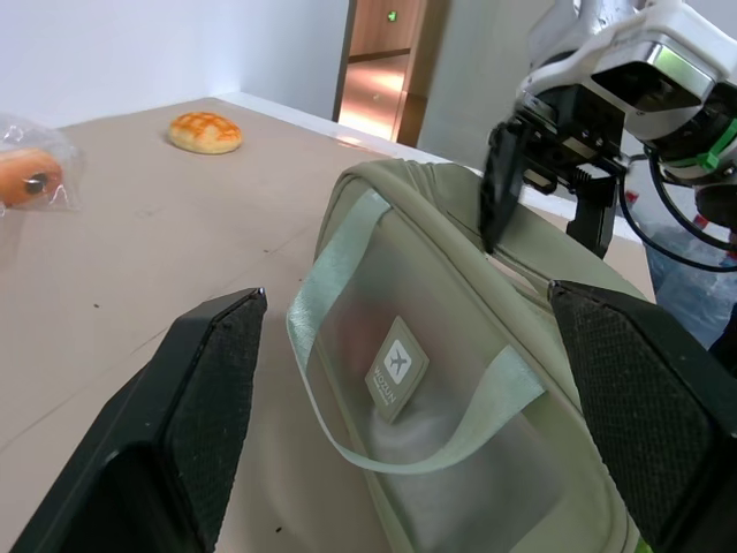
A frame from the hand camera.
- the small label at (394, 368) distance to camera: 23.6cm.
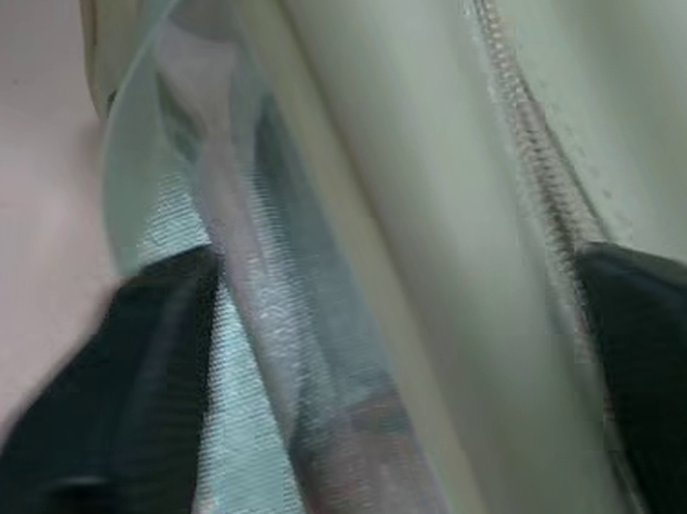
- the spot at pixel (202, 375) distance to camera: 8.5cm.
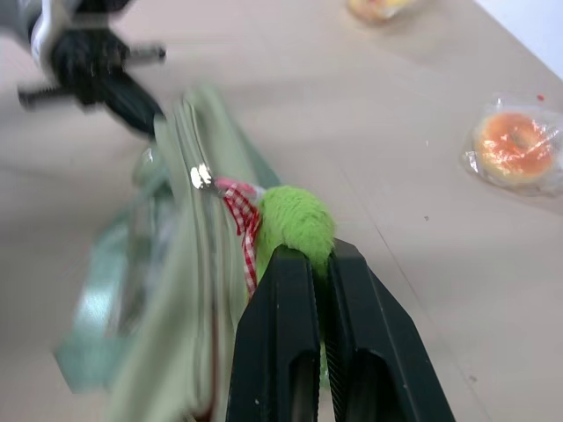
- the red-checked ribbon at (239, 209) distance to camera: 11.7cm.
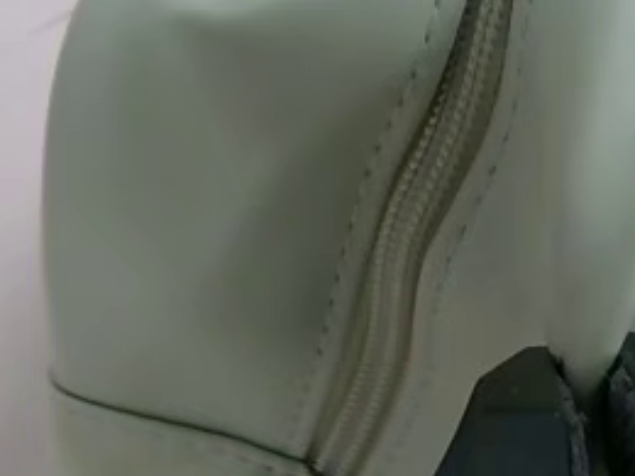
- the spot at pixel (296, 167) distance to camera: 12.1cm.
